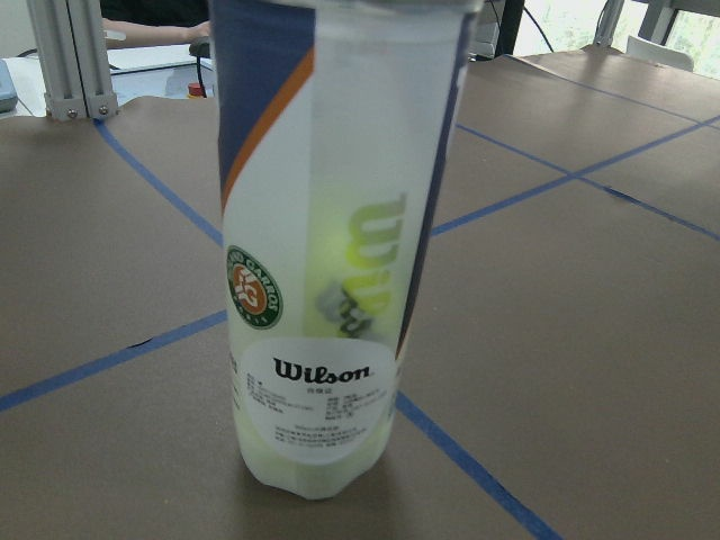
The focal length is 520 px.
The surface at <591, 361>: how much farther than the surface at <24, 455>?
94mm

Depth-wise, which is further back, the holder located at <326, 280> or the surface at <692, 381>?
The surface at <692, 381>

Need to know the nearer one: the surface at <687, 287> or the surface at <77, 80>.
The surface at <687, 287>

Is the surface at <426, 497> nearer than 130mm to the camera or not?
Nope

Please tell me the depth of the surface at <377, 60> as seen from the camera.
130mm

How far do you reckon the holder located at <326, 280> is from the surface at <687, 287>?
379mm

